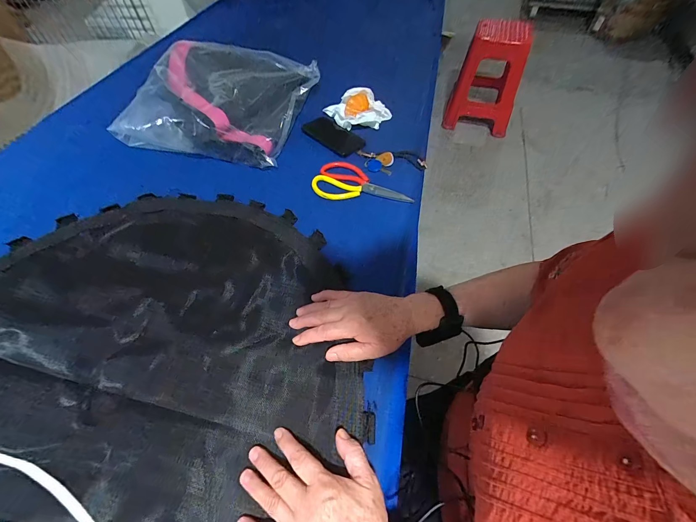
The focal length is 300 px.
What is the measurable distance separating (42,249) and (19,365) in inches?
8.99

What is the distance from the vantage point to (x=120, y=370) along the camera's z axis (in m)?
0.433

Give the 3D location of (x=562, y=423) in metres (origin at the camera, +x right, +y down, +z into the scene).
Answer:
(0.159, 0.120, 0.224)

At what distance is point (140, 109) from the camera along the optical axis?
0.703 m

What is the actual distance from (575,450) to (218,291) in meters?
0.490

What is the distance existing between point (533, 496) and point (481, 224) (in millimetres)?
1480

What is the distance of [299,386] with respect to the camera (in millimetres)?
421

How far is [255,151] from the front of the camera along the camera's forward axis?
65.5 cm

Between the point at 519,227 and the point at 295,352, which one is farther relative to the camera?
the point at 519,227

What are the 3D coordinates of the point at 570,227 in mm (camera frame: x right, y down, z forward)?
(1134, -172, 1546)

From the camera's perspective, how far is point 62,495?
13.67 inches

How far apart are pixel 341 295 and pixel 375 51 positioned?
3.781 feet

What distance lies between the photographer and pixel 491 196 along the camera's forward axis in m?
1.659

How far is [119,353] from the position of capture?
1.468ft

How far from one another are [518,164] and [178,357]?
1937 mm

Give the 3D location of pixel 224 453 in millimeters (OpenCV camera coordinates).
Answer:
(-152, 238, 375)

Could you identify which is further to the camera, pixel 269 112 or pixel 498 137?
pixel 498 137

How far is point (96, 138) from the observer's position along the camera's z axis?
69.6 centimetres

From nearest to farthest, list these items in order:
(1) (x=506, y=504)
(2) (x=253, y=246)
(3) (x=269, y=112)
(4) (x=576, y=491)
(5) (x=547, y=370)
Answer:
(4) (x=576, y=491)
(1) (x=506, y=504)
(5) (x=547, y=370)
(2) (x=253, y=246)
(3) (x=269, y=112)

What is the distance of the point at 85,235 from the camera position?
58.0cm

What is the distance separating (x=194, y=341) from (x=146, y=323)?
0.292 ft

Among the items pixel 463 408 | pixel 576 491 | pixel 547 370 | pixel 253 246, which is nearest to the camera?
pixel 576 491
